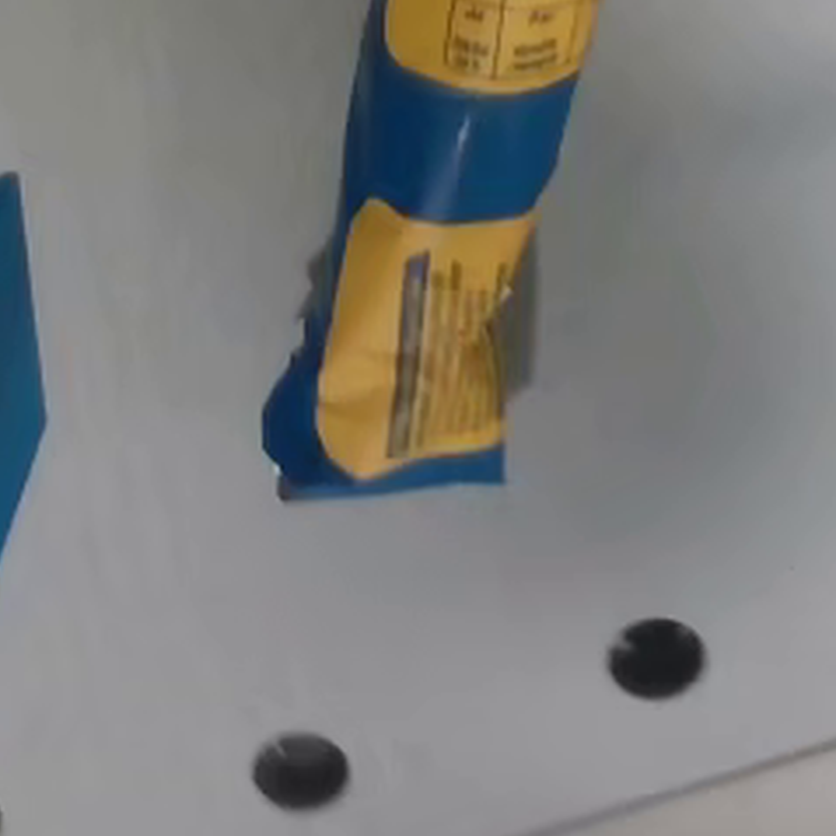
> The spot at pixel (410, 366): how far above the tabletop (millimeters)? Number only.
33
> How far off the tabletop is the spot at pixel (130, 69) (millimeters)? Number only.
0
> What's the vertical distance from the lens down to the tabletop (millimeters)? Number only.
312
